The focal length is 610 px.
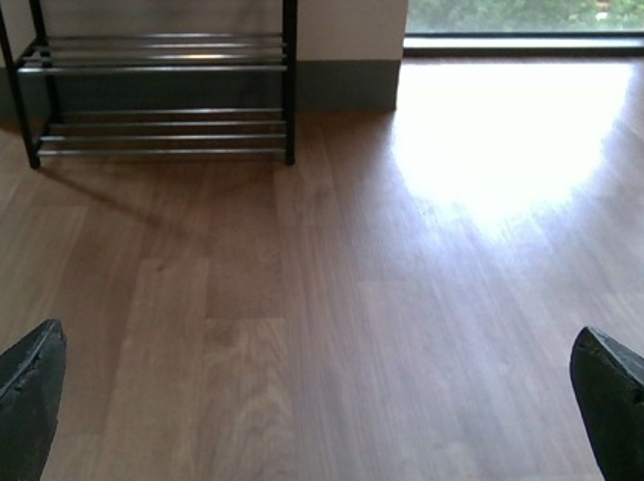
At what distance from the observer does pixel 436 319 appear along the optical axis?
33.10 inches

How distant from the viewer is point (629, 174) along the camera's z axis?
119.6 centimetres

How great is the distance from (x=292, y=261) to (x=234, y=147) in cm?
38.2

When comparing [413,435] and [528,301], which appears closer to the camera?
[413,435]

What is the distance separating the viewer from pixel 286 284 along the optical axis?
2.876ft

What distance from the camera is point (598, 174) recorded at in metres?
1.188

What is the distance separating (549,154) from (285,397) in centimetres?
79.9

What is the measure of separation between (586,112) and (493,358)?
857 millimetres

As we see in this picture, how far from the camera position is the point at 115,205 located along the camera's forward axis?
1.011 m

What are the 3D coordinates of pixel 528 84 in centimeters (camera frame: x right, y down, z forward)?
(51.0, -38.9, 153.8)

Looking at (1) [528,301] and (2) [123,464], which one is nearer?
(2) [123,464]

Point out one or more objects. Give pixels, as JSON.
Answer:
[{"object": "shoe rack", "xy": [143, 2]}]

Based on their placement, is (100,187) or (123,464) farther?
(100,187)

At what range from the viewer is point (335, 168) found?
114.8cm

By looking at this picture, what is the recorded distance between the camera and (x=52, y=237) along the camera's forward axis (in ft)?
3.055

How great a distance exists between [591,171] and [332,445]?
804 millimetres

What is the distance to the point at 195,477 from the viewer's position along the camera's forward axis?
2.084ft

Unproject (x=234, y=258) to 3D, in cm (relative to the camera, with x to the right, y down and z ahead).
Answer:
(-13.2, 2.7, 91.7)
